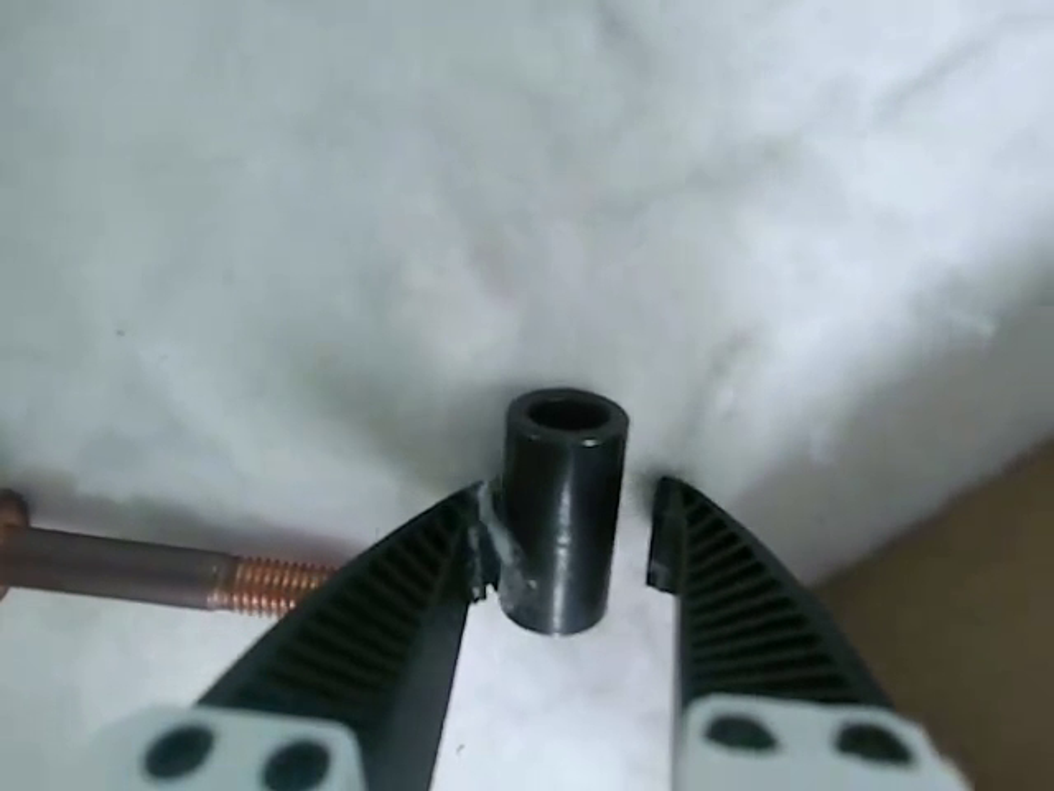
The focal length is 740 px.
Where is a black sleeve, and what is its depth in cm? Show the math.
Pixel: (565, 480)
Edges: (536, 632), (567, 388)
Size in the image = √((567 − 536)² + (632 − 388)²) = 246 px
Physical size ≈ 4.4 cm
Depth = focal length × physical size ÷ size in the image = 740 × 4.4 ÷ 246 = 13.2 cm
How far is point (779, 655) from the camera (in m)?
0.095
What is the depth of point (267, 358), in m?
0.139
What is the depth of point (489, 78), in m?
0.120
